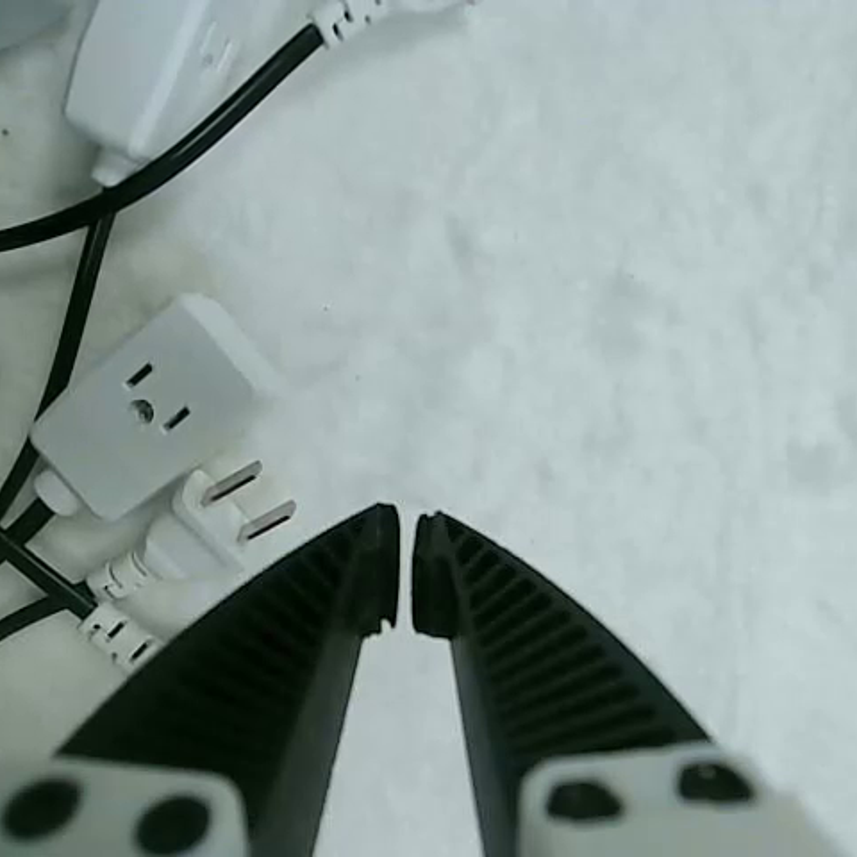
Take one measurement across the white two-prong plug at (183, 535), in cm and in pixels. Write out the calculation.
Real span ≈ 2.0 cm
Endpoints: (162, 514), (223, 574)
Apparent span = sqrt((223 - 162)^2 + (574 - 514)^2) = 86 px
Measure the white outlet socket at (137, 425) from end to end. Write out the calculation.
Real span ≈ 5.3 cm
Endpoints: (58, 490), (244, 338)
Apparent span = sqrt((244 - 58)^2 + (490 - 338)^2) = 240 px
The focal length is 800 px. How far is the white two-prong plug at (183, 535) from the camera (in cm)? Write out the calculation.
Depth = focal length * real span / apparent span = 800 * 2.0 / 86 = 18.6 cm
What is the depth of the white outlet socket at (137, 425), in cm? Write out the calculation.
Depth = focal length * real span / apparent span = 800 * 5.3 / 240 = 17.7 cm
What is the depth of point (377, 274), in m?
0.193
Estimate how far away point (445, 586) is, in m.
0.123
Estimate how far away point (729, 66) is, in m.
0.192
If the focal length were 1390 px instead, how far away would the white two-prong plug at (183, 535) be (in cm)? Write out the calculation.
Depth = focal length * real span / apparent span = 1390 * 2.0 / 86 = 32.3 cm
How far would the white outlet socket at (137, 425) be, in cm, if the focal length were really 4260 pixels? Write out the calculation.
Depth = focal length * real span / apparent span = 4260 * 5.3 / 240 = 94.1 cm
